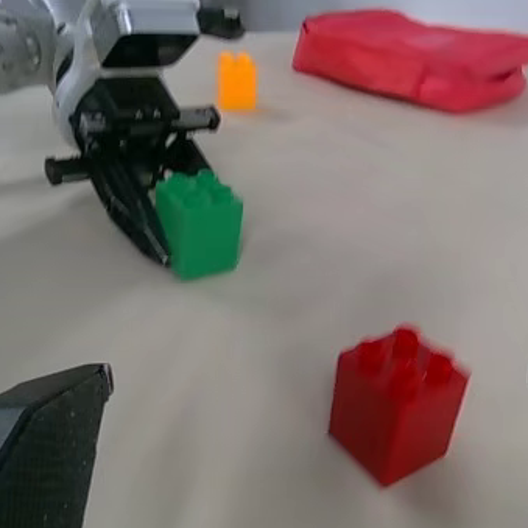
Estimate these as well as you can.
In the actual world, the orange-yellow cube seen at (237, 69) is how far from the green cube seen at (200, 209)? [centimetres]
28.7 centimeters
Does a 9.4 centimeters opening suffice to grasp the green cube seen at (200, 209) across its width? Return a boolean.
true
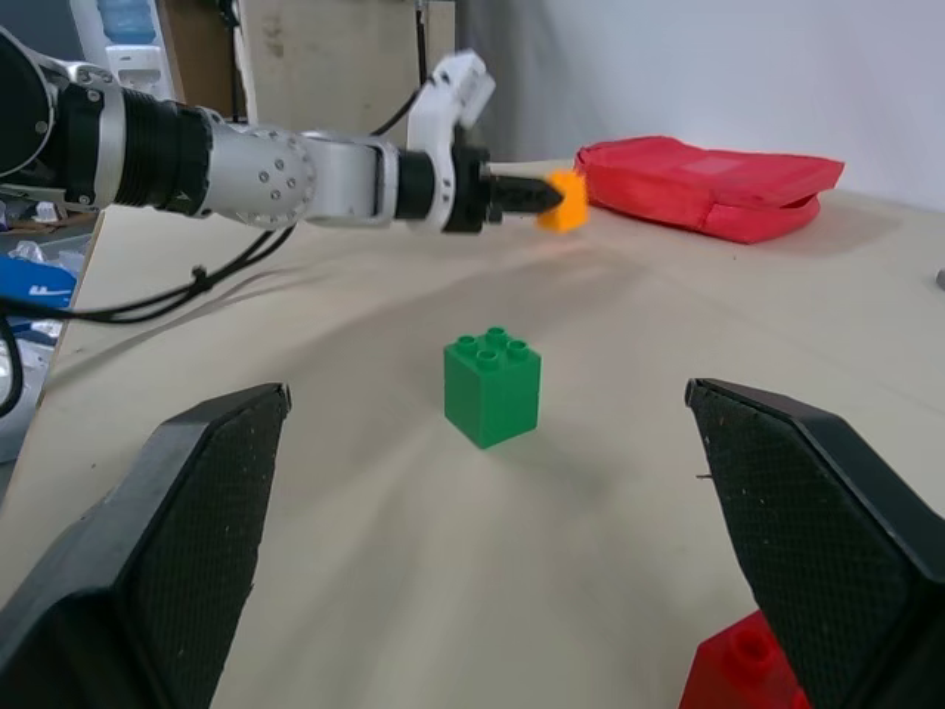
In the actual world, the green cube seen at (490, 370) is how far from the orange-yellow cube seen at (569, 214)? [centimetres]
28.4 centimeters
